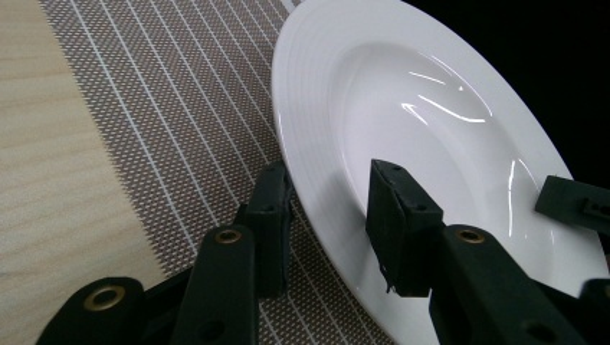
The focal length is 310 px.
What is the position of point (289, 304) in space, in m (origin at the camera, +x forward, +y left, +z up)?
(0.129, 0.006, -0.054)

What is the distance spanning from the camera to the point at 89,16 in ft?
0.49

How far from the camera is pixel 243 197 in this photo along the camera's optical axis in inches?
5.60

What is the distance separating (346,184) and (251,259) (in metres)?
0.06

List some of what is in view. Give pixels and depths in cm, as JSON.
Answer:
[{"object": "plate", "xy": [432, 92], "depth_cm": 20.6}]

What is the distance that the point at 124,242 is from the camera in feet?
0.36

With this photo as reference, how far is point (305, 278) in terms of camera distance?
5.42 inches

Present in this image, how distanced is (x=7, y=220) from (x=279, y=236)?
0.296ft

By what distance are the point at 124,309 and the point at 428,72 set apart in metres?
0.20

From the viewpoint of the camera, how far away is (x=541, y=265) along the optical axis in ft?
0.57

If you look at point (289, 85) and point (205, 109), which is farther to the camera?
point (205, 109)

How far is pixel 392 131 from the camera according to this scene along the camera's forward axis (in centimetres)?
18.5

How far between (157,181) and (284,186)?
0.212 feet

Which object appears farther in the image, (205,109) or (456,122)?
(456,122)

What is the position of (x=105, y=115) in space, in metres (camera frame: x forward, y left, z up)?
(0.129, 0.083, 0.024)

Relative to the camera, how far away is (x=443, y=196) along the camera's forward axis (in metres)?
0.18

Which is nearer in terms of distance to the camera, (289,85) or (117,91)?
(289,85)

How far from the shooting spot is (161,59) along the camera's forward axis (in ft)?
0.52
